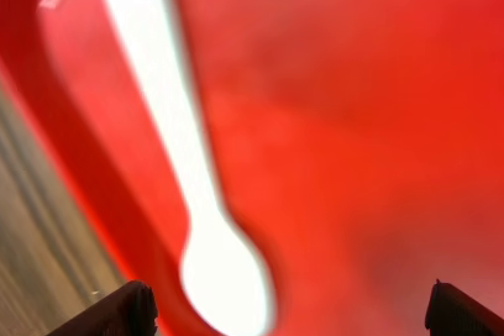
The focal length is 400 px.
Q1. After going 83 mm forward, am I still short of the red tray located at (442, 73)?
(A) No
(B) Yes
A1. A

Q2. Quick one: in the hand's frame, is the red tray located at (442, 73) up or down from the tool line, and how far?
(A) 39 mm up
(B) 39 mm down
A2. A

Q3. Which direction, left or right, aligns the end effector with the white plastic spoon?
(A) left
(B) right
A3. A

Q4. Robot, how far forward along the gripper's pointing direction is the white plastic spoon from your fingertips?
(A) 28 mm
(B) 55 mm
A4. B

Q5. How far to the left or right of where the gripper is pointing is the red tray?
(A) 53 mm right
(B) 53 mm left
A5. A

